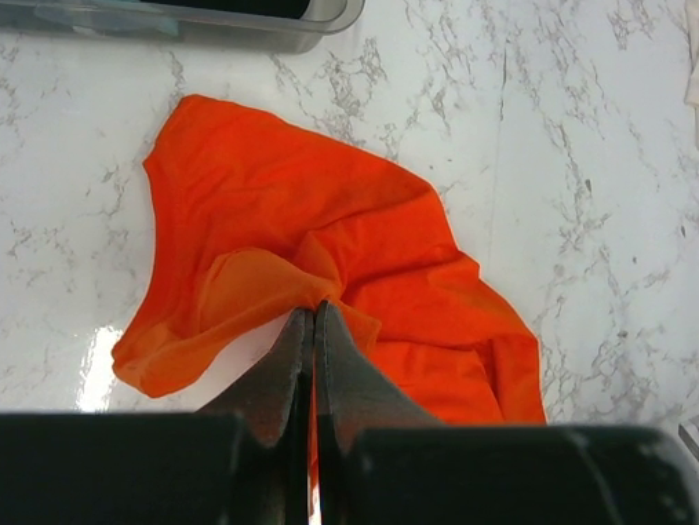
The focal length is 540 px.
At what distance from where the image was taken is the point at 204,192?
1.508 ft

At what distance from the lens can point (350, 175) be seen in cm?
50.5

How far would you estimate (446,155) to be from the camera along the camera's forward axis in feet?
1.822

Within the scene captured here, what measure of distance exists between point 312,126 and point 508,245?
231mm

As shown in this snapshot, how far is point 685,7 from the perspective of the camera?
2.265 feet

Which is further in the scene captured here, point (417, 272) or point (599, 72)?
point (599, 72)

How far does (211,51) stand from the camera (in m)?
0.502

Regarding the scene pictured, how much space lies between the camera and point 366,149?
20.88 inches

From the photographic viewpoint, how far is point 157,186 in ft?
1.475

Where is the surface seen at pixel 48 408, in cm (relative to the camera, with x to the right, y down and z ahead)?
(-23.8, 11.6, 41.4)

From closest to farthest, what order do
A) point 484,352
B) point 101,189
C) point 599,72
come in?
point 101,189 → point 484,352 → point 599,72

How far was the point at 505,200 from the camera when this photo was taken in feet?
1.856

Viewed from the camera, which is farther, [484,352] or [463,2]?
[463,2]

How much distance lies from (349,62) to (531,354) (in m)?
0.335

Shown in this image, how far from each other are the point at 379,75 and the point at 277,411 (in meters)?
0.518

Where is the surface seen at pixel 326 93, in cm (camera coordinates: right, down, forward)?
(-2.4, -16.7, 52.9)

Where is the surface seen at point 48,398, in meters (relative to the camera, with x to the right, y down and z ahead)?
(-0.238, 0.108, 0.415)

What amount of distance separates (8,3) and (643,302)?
65.0 cm

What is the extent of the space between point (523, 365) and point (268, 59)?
0.379 m

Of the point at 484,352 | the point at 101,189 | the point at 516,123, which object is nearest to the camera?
the point at 101,189

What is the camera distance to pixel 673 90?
2.162 ft

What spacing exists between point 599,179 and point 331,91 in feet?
1.019

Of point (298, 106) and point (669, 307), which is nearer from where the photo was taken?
point (298, 106)
